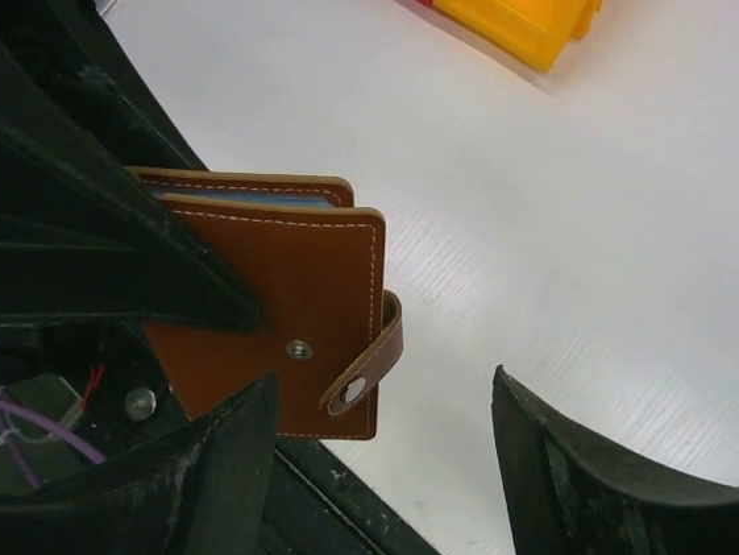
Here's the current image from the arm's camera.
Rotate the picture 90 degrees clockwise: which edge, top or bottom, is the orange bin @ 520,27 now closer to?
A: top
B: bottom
B
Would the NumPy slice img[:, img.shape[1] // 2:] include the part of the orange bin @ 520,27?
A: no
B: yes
B
